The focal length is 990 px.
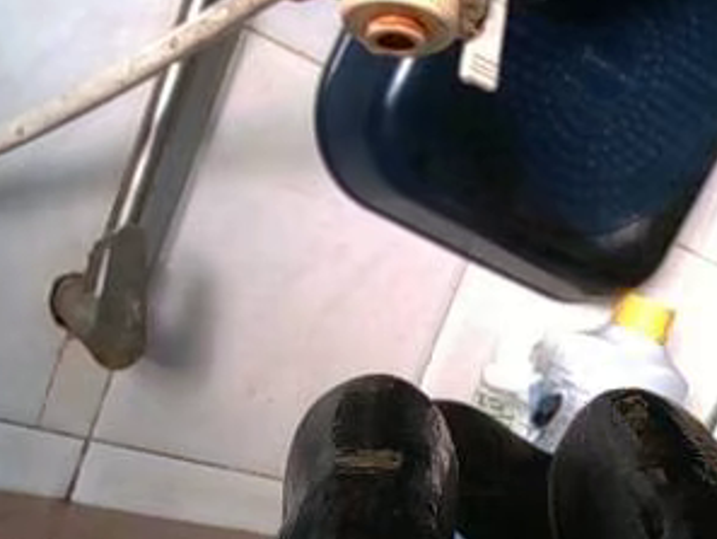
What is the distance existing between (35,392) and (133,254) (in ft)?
0.354

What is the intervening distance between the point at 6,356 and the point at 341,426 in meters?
0.440

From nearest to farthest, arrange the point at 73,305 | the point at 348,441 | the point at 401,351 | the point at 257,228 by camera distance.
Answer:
1. the point at 348,441
2. the point at 73,305
3. the point at 257,228
4. the point at 401,351

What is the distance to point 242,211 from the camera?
53.8cm

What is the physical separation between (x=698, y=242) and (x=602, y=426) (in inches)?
24.51

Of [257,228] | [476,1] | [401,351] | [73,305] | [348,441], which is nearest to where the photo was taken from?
[348,441]

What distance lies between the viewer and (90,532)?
496mm

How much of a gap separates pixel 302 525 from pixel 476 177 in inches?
19.63

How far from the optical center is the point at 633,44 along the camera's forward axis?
55.5 cm

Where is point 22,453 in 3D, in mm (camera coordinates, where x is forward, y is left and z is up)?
(507, 172, -95)

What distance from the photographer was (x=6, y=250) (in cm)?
48.3

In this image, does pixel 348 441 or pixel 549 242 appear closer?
pixel 348 441

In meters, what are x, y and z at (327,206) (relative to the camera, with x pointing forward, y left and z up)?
(0.563, 0.017, 0.035)

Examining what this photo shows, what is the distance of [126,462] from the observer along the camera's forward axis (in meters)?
0.536

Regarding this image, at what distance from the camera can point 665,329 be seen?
637mm

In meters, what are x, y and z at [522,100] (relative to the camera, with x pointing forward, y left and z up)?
(0.548, -0.092, 0.093)

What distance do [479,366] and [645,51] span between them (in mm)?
221

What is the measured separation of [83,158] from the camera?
1.608 feet

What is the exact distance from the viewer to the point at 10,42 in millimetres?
468

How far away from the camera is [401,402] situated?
9.6 centimetres

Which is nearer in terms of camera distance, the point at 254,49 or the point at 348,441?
the point at 348,441

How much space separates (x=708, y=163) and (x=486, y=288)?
0.160 m

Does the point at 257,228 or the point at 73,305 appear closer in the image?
the point at 73,305
